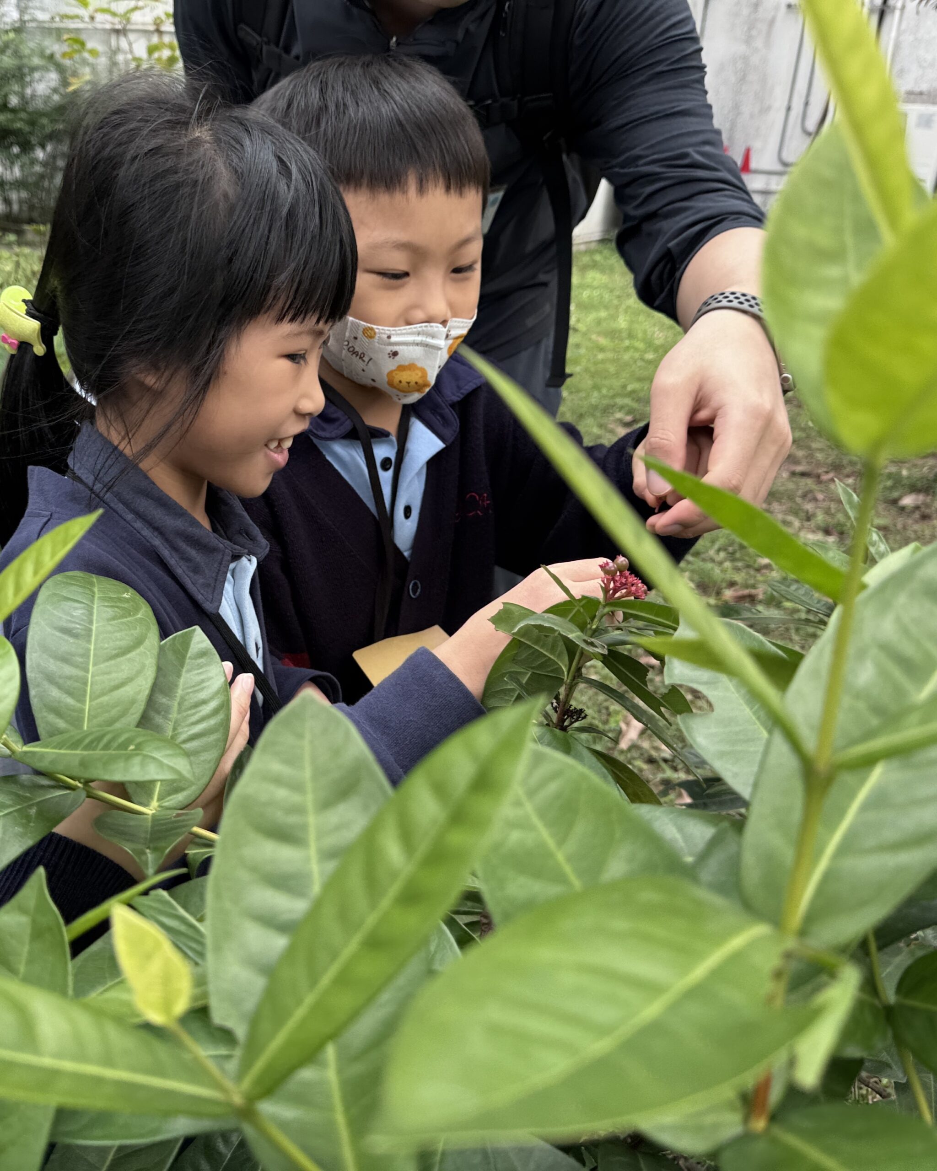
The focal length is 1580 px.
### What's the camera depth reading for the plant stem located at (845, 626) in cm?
57.7 cm

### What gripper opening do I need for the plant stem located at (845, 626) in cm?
0.5 cm

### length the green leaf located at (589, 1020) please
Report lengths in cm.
14.4 cm

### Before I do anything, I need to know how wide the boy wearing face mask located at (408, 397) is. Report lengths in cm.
31.2 cm

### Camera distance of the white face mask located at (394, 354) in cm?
126.0 cm

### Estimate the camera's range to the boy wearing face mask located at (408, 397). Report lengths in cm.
132.9 cm

